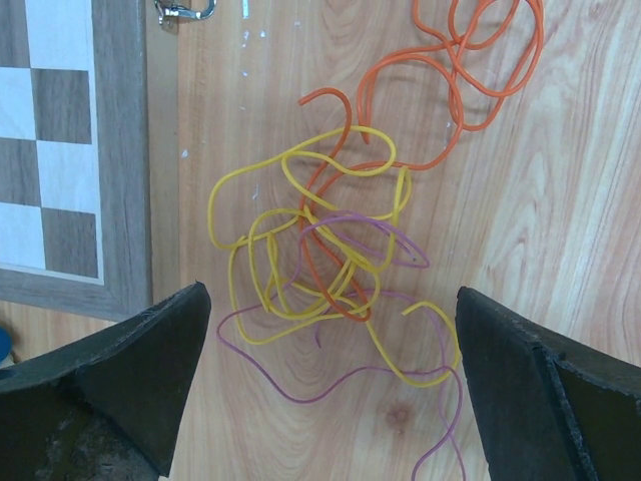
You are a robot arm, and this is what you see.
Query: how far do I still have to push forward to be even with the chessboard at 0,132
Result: roughly 3.3 in
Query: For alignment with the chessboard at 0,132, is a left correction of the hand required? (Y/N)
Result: Y
